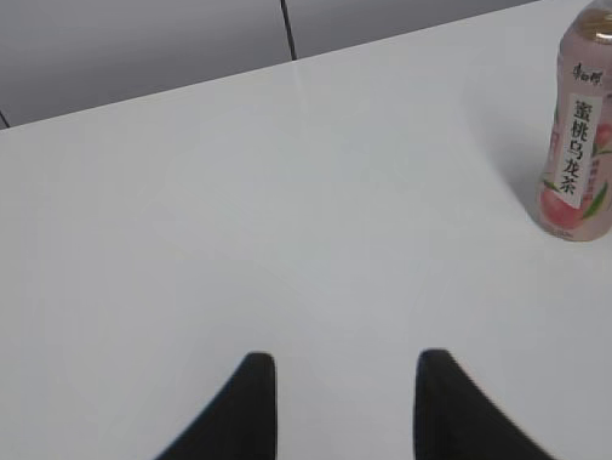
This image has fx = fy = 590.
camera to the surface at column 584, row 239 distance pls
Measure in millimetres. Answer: It's roughly 471 mm from the lens.
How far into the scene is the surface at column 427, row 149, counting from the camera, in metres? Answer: Roughly 0.591 m from the viewpoint.
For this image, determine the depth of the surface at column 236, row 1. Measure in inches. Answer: 31.3 in.
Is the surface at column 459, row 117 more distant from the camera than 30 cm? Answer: Yes.
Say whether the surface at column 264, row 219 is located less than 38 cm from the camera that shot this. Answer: No.
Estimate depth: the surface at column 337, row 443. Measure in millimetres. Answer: It's roughly 392 mm from the lens.
